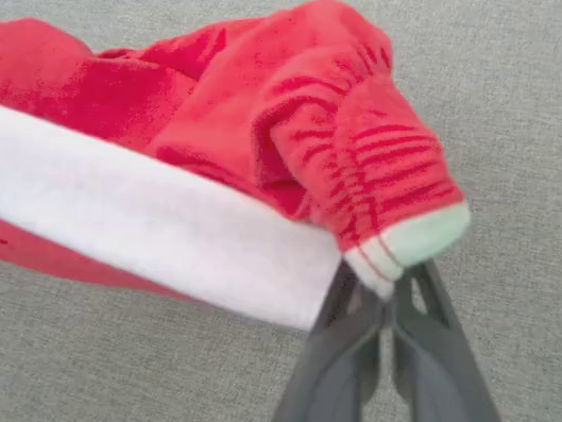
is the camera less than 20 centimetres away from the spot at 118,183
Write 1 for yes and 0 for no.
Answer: 1
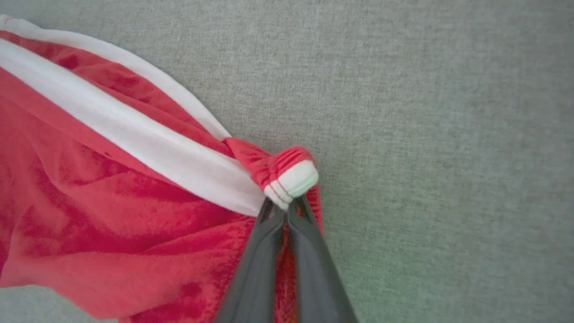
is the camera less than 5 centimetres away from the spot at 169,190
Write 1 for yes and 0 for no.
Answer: 0
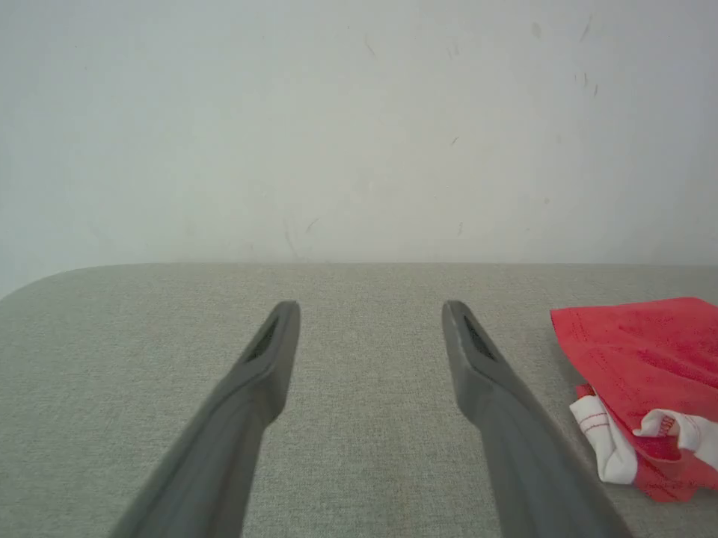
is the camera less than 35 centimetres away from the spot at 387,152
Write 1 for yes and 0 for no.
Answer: 0
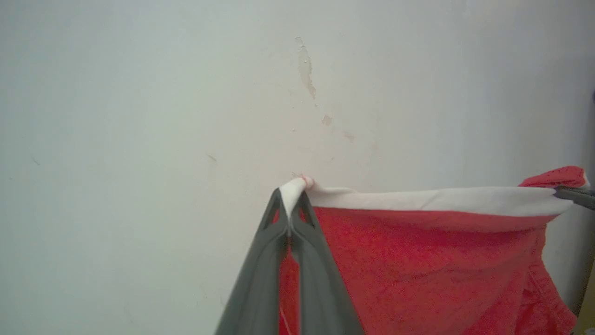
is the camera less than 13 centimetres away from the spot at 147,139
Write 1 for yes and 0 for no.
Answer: 0
